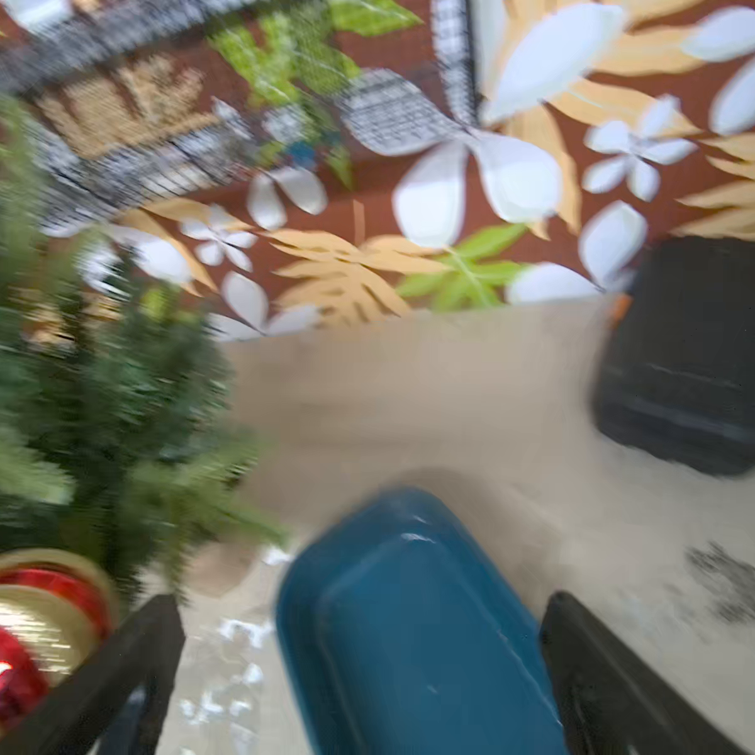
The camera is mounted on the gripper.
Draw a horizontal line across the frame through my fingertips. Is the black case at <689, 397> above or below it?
Above
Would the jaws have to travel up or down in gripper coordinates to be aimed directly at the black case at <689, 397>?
Down
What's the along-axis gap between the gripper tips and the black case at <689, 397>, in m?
0.246 m
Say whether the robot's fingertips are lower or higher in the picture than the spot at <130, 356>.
Lower
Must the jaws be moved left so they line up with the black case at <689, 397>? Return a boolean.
False
